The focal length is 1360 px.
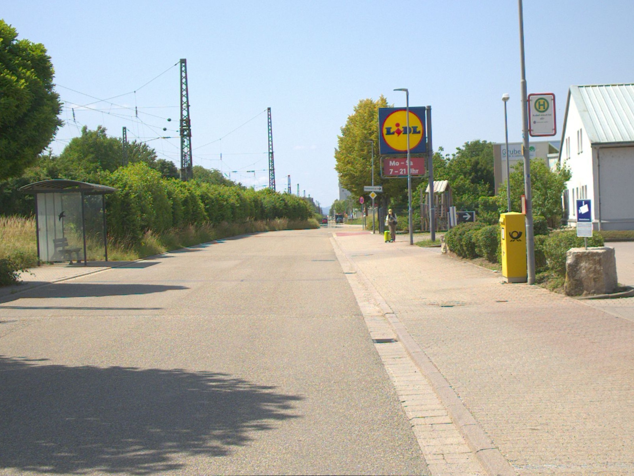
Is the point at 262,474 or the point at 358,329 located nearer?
the point at 262,474

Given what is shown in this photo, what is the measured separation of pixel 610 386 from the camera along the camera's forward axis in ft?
36.2

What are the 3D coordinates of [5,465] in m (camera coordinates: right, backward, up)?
(-1.88, -8.19, -1.36)

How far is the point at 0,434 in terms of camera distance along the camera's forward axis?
30.4ft

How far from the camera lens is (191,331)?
671 inches

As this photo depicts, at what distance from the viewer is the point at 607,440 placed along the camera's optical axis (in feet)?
28.6

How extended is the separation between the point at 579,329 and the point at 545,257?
10535mm

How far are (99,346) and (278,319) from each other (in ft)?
13.7

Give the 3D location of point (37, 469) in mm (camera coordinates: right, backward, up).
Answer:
(-1668, -8094, -1368)

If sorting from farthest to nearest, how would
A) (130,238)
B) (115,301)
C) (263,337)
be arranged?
1. (130,238)
2. (115,301)
3. (263,337)

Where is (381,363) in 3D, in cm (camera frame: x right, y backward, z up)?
(65, -1358, -124)

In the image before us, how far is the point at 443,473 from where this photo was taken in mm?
7880

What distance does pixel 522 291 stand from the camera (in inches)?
893

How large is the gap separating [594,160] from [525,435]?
5755cm

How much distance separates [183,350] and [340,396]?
4.12 metres

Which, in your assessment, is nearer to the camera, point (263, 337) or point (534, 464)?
point (534, 464)

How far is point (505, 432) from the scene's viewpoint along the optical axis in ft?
29.6

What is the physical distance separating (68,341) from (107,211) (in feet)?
104

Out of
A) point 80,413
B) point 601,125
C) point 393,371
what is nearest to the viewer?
point 80,413

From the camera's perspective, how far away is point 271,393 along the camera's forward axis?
37.1 ft

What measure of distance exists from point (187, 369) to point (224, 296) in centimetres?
1092

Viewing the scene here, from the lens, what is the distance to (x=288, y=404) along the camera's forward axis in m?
10.7

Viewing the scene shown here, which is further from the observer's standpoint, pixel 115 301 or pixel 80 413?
pixel 115 301
